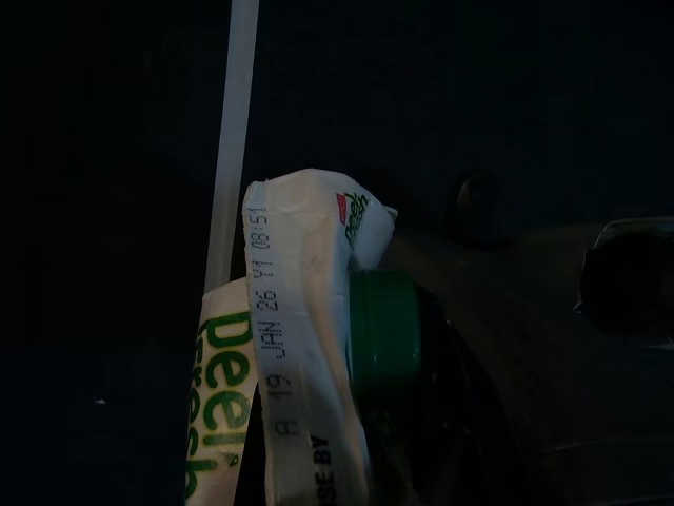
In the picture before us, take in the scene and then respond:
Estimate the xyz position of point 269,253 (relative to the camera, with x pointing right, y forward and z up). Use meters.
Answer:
(-0.013, 0.077, 0.000)

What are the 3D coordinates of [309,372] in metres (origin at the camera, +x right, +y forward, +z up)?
(-0.005, 0.066, -0.019)

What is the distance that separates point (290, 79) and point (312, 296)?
20.93 inches

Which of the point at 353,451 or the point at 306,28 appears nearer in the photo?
the point at 353,451

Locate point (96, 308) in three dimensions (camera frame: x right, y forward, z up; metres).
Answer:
(-0.308, 0.532, -0.070)

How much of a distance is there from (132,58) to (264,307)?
54.6 cm

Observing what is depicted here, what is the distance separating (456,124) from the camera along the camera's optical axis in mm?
606

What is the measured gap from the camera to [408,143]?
1.953 ft

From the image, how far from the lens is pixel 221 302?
102 millimetres

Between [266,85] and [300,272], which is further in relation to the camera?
[266,85]

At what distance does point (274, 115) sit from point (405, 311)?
20.54 inches

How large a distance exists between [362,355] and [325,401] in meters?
0.014

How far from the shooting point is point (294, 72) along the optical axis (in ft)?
1.796

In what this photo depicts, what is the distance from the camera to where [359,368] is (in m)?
0.076

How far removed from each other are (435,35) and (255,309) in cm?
60.9

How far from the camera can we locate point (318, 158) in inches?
22.63

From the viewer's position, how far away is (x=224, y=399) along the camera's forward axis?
11.1 centimetres

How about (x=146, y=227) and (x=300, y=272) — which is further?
(x=146, y=227)

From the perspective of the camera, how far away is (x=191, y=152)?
0.530m

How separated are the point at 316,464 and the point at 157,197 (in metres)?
0.529

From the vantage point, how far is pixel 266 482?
63mm
